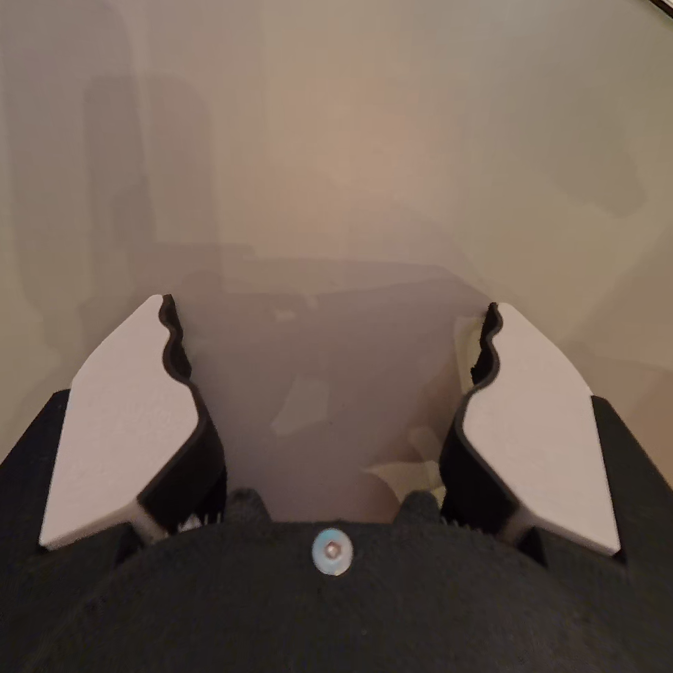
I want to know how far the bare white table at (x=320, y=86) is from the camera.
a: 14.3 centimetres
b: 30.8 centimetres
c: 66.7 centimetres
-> a
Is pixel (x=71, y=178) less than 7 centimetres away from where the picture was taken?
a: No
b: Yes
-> a
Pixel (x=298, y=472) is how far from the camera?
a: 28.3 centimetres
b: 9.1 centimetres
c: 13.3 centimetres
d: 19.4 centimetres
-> c
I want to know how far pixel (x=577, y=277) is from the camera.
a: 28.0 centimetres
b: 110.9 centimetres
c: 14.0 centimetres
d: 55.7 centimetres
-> c
